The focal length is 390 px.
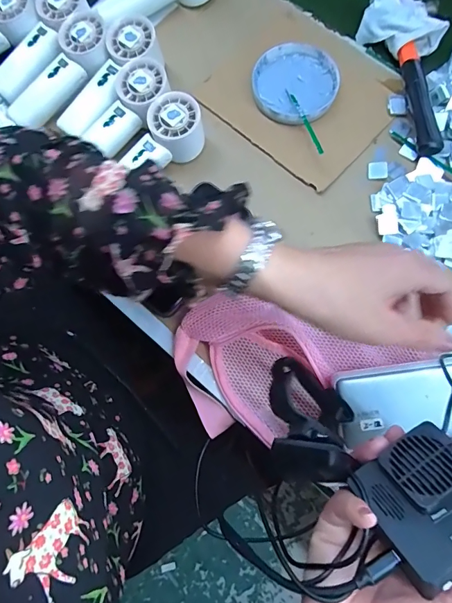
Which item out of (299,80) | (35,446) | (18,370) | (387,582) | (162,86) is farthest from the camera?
(299,80)

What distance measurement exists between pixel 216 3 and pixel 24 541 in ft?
2.041

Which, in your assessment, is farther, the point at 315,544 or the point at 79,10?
the point at 79,10

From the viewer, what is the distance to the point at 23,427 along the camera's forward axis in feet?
0.735

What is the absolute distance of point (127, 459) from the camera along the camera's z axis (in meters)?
0.380

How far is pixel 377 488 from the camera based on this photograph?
26.1cm

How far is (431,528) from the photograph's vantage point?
0.235 meters

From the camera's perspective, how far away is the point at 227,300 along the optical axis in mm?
389

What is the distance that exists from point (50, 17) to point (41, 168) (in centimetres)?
36.4

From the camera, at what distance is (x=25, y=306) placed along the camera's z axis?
44.0 centimetres

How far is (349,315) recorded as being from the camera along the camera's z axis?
0.239 m

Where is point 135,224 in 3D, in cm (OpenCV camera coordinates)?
(-5.5, -4.6, 23.5)

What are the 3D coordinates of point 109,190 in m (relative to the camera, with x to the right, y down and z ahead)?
(-0.073, -0.069, 0.243)

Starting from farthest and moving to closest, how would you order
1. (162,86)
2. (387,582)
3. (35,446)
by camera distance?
1. (162,86)
2. (387,582)
3. (35,446)

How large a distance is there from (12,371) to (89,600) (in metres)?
0.221

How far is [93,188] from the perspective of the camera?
0.241 m

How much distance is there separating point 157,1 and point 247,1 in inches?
4.78

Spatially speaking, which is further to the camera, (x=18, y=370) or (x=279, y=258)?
(x=18, y=370)

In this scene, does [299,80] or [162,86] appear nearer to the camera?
[162,86]

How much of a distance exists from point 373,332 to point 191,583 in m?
1.039

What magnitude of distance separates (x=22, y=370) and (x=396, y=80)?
0.529 meters

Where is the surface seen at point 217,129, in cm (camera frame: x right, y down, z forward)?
(-1.1, -21.3, 48.2)

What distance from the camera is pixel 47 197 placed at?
23.8 cm
